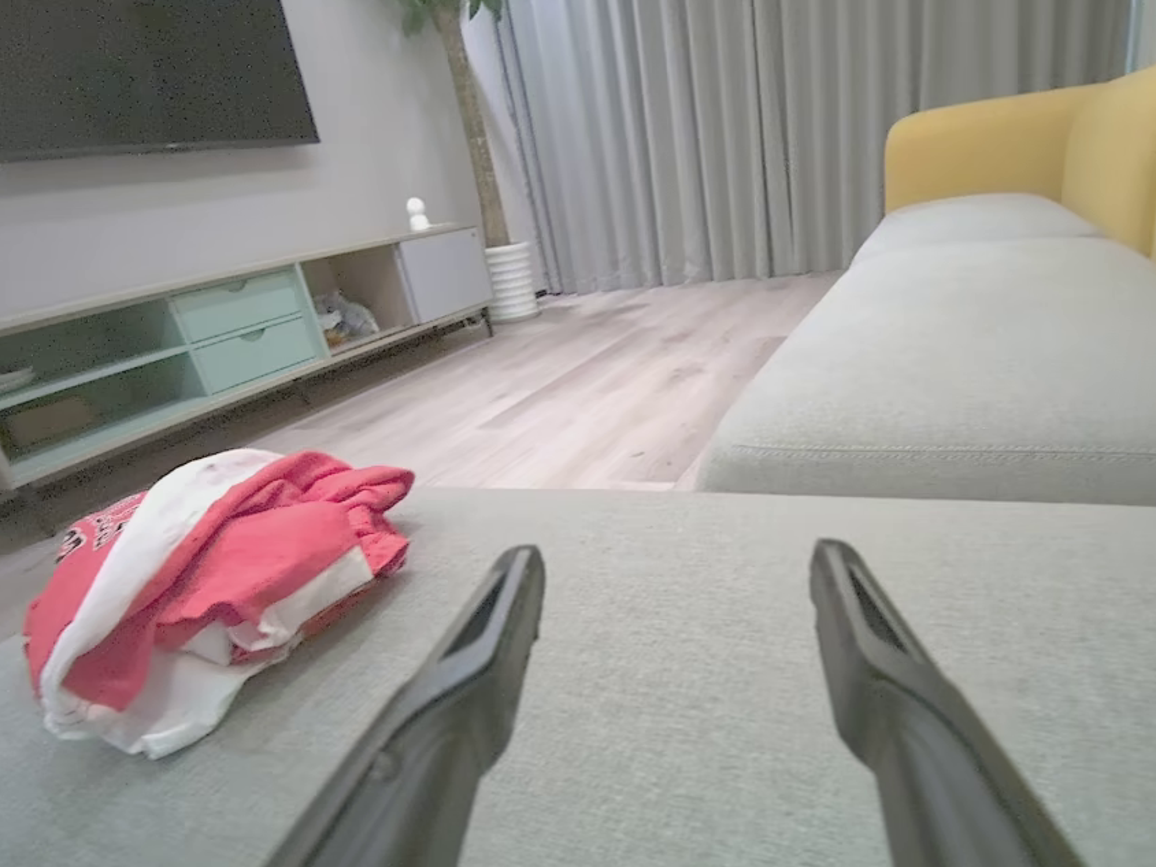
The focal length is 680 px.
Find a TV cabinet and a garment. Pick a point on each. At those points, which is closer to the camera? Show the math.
TV cabinet: at (174, 362), depth: about 194.0 cm
Garment: at (200, 580), depth: about 31.1 cm
Depths: 31.1 < 194.0
Closer: garment
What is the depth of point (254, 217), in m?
2.377
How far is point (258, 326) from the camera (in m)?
2.073
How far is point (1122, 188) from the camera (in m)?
1.410
